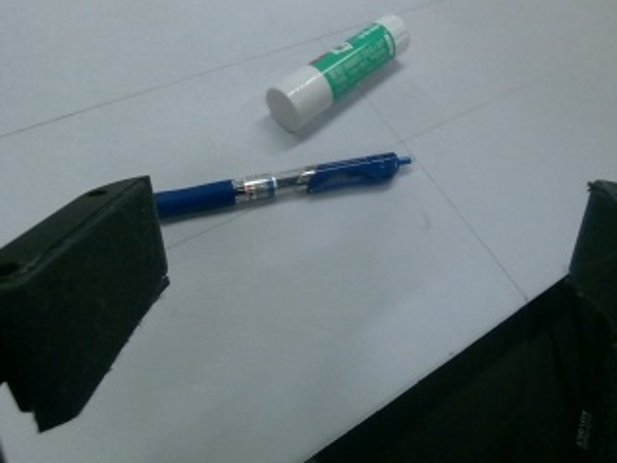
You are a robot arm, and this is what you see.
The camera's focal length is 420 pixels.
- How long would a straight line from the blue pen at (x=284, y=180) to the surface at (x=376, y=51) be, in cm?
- roughly 9.6 cm
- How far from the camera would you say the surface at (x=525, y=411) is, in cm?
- roughly 23.9 cm
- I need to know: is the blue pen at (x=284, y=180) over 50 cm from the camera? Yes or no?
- no
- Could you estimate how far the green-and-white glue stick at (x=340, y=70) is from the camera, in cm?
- roughly 22.3 cm
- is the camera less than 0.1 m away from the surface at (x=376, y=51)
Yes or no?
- no
